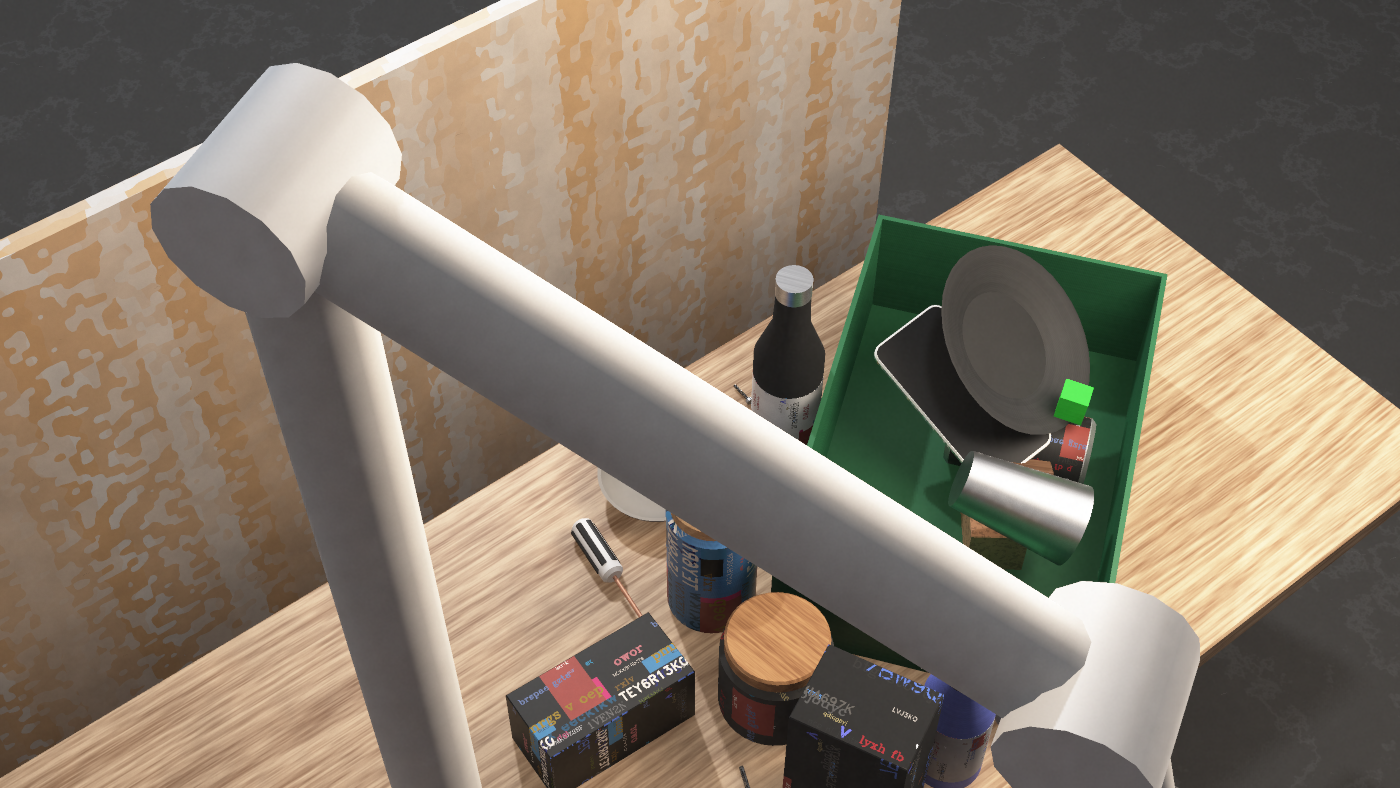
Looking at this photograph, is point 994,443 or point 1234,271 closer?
point 994,443

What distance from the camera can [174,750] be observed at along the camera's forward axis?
1447 millimetres

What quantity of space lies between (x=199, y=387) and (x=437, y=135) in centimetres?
31.9

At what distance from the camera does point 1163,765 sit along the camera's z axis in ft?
2.46

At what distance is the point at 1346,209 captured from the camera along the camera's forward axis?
2810mm

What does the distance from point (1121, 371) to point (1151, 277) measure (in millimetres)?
115

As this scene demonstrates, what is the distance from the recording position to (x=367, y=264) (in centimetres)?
71.7

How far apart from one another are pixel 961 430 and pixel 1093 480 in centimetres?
14.5

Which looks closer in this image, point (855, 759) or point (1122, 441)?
point (855, 759)

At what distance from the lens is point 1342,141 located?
2903 millimetres

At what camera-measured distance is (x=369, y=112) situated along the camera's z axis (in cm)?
73.3

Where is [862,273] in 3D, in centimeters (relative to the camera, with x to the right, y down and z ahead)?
(14.3, -10.6, 160.4)

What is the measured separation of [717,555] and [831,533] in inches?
26.94

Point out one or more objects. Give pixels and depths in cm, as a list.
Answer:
- jar [768,663]: 138.6 cm
- block [1073,402]: 153.6 cm

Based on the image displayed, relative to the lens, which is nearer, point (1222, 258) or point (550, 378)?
point (550, 378)

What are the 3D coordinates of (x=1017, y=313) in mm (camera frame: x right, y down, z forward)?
(276, -70, 1585)

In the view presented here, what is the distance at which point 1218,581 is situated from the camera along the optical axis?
155.0 centimetres

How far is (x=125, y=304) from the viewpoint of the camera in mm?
1555
